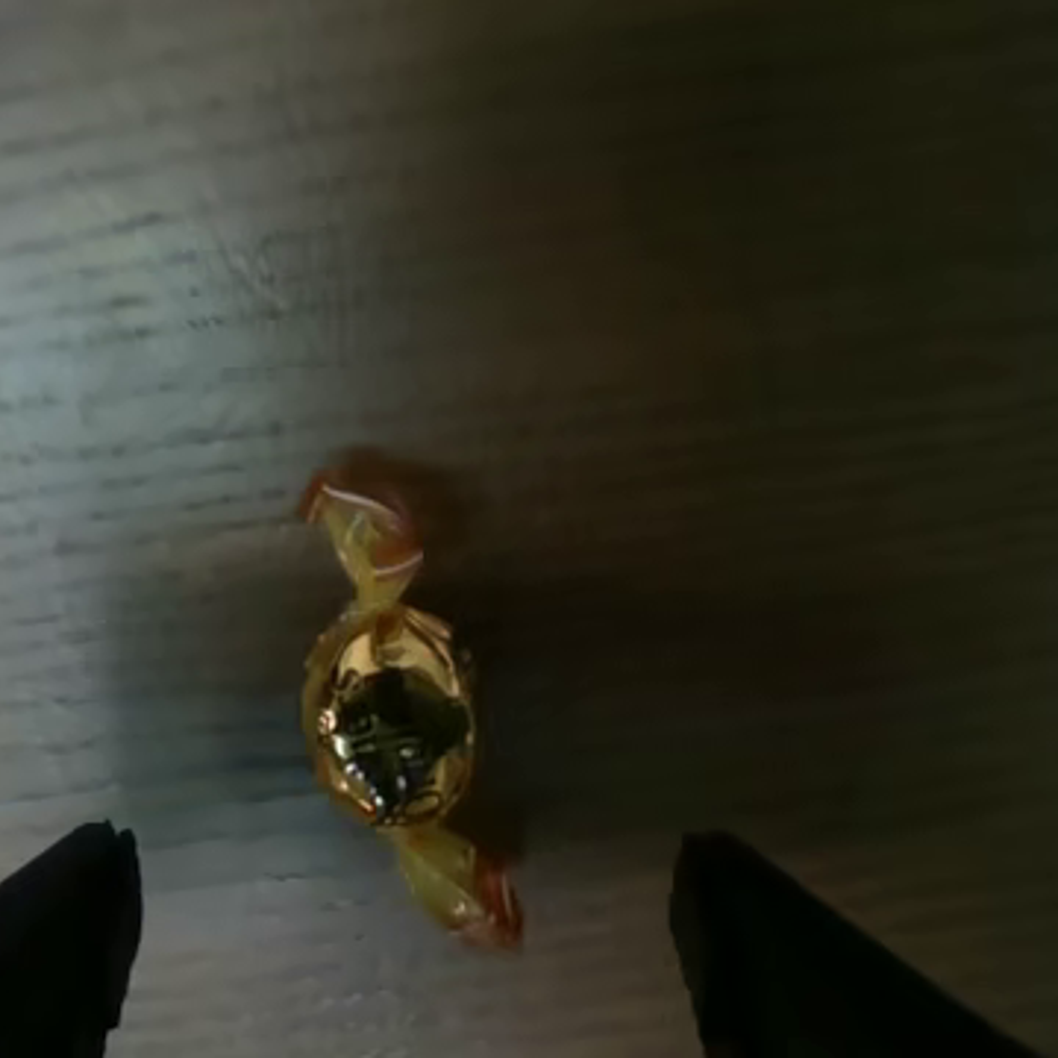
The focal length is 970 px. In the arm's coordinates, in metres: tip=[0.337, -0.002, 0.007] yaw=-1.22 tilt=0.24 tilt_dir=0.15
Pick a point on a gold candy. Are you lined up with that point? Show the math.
Gold candy: at (398, 721)
Going straight down, the gripper lands at: (419, 813)
Gap right in the image ≈ -0.003 m
Gap up in the image ≈ 0.011 m
Image right, in the arm's axes = (cos(yaw), sin(yaw)) = (cos(-1.22), sin(-1.22)) = (0.344, -0.939)
Image up, in the arm's axes = (-sin(yaw), cos(yaw)) = (0.939, 0.344)
Move = gap right × image right + gap up × image up = -0.003 × (0.344, -0.939) + 0.011 × (0.939, 0.344) = (0.009, 0.007) m
Target = tip + move = (0.337, -0.002) + (0.009, 0.007) = (0.346, 0.005) m
Distance to move = √(0.009² + 0.007²) = 0.011 m
Lined up (within 0.02 m)? 0.011 < 0.02, so yes
